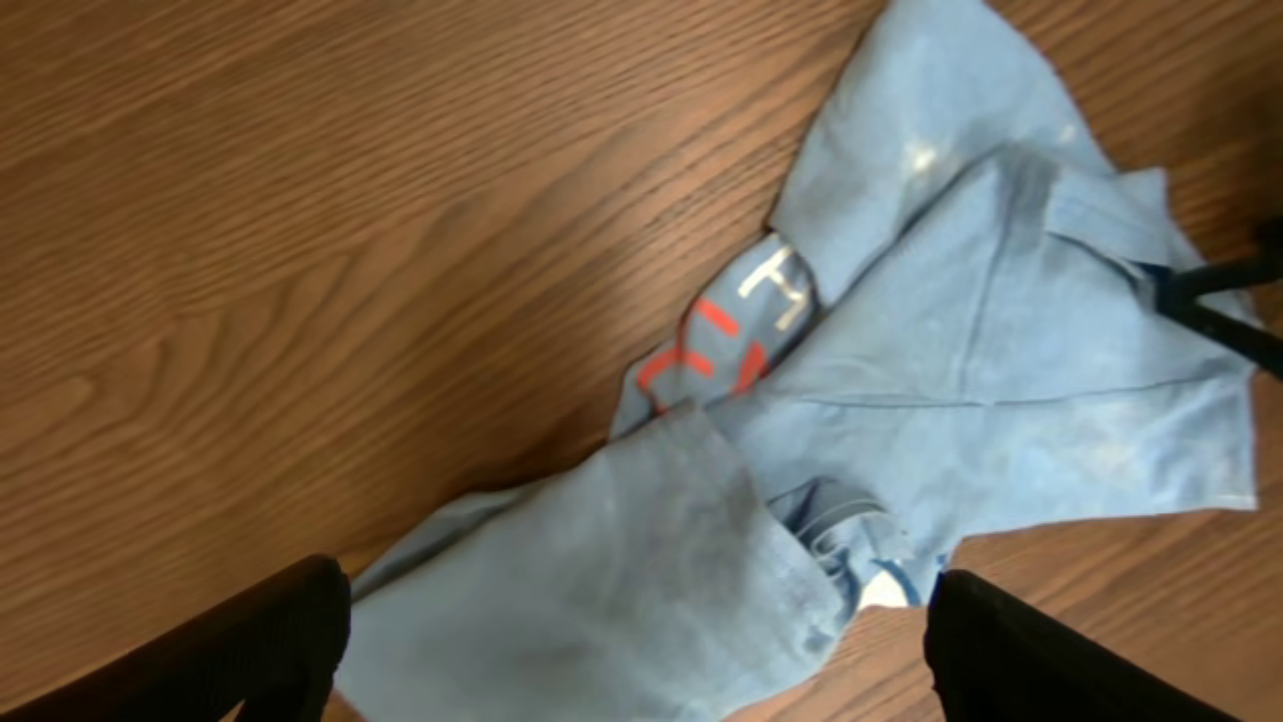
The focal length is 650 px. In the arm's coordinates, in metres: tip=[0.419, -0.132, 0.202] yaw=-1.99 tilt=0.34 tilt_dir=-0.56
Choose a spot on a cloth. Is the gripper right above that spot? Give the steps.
Cloth: pixel (925, 384)
Spot straight below the gripper: (618, 382)
Offset right in the image ≈ 0.135 m
Offset up in the image ≈ 0.003 m
Image right, in the arm's axes = (cos(yaw), sin(yaw)) = (cos(-1.99), sin(-1.99)) = (-0.407, -0.913)
Image up, in the arm's axes = (-sin(yaw), cos(yaw)) = (0.913, -0.407)
Move = offset right · image right + offset up · image up = 0.135 · (-0.407, -0.913) + 0.003 · (0.913, -0.407) = (-0.052, -0.124) m
Target = tip + move = (0.419, -0.132) + (-0.052, -0.124) = (0.367, -0.256) m
Length of the move = √((-0.052)² + (-0.124)²) = 0.134 m
Lined up (within 0.02 m)? 0.134 ≥ 0.02, so no
